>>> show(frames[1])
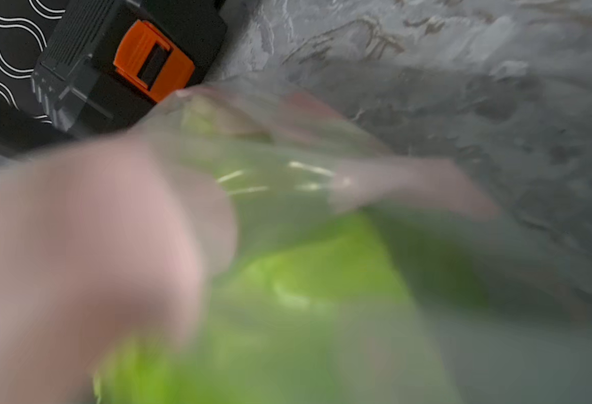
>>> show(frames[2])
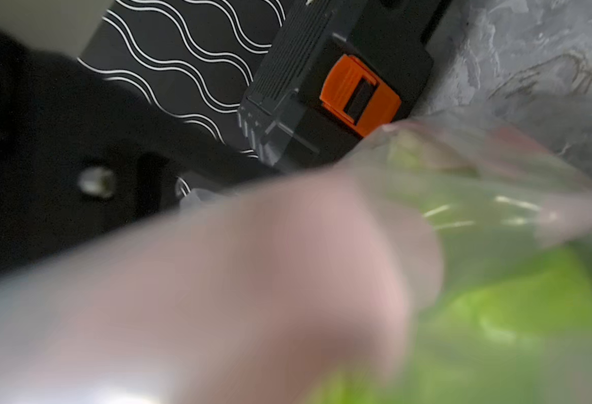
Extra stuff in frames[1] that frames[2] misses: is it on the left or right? Right
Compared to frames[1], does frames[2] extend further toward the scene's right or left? Left
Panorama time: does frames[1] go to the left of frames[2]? No
